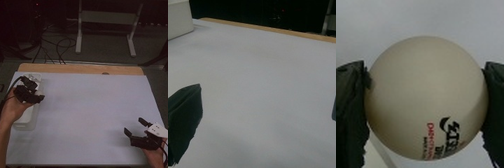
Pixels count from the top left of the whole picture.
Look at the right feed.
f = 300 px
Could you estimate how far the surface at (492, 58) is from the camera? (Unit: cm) 25 centimeters
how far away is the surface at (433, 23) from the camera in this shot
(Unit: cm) 26 centimeters
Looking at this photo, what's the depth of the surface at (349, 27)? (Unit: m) 0.26 meters
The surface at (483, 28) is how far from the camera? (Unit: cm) 25 centimeters
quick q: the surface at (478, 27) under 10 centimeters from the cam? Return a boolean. False
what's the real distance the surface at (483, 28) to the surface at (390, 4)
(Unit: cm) 8 centimeters
